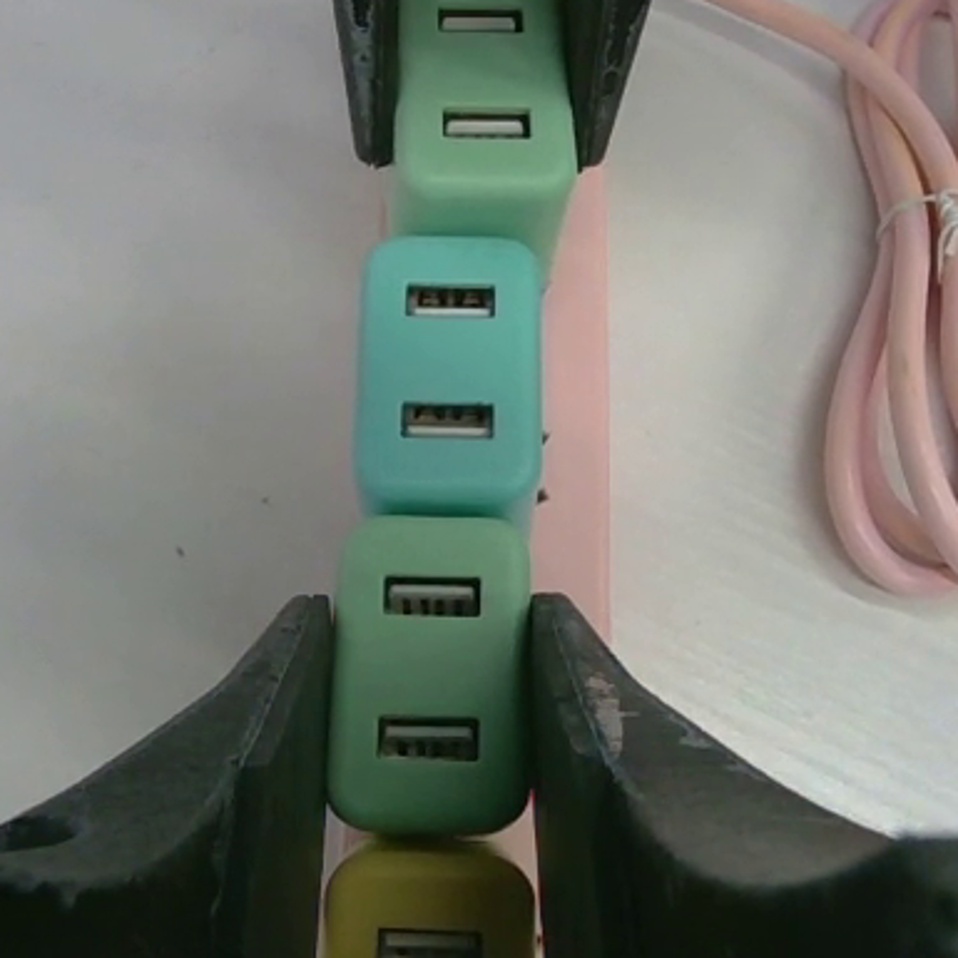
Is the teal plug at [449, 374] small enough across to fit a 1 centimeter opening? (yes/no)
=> No
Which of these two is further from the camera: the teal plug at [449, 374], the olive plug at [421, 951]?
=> I'd go with the teal plug.
